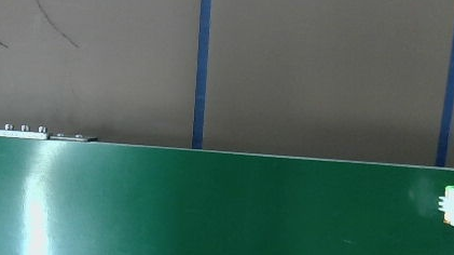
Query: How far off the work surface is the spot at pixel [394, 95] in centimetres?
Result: 0.0 centimetres
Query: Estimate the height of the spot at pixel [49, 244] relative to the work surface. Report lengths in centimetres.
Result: 6.9 centimetres
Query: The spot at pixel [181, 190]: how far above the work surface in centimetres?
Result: 6.8 centimetres
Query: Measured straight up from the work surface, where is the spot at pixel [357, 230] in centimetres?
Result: 6.7 centimetres
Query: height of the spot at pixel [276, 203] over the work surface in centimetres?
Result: 6.8 centimetres
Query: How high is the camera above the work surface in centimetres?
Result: 49.6 centimetres
